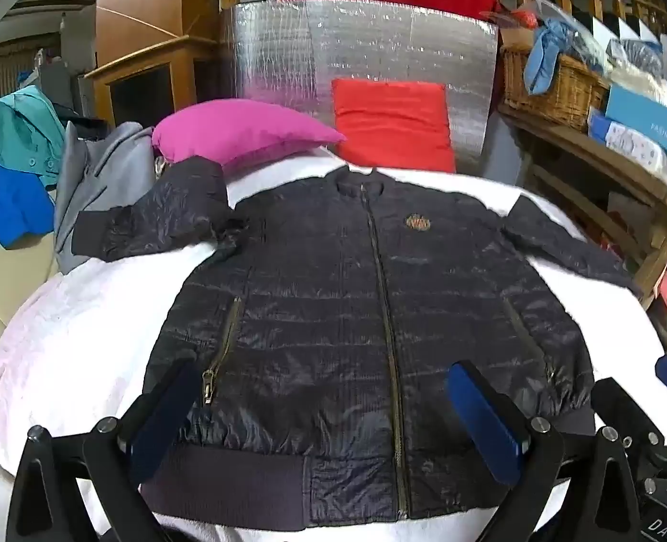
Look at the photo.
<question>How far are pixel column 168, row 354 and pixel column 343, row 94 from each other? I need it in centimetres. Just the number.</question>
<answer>87.9</answer>
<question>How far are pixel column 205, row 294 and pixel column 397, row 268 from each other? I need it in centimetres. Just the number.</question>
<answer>21.9</answer>
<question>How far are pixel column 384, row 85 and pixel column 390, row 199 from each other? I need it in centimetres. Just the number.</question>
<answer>61.6</answer>
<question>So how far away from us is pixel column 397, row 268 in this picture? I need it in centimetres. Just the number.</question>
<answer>34.1</answer>
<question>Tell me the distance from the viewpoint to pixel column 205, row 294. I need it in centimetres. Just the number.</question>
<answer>29.4</answer>
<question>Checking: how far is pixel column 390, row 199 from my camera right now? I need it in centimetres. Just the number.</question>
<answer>44.1</answer>
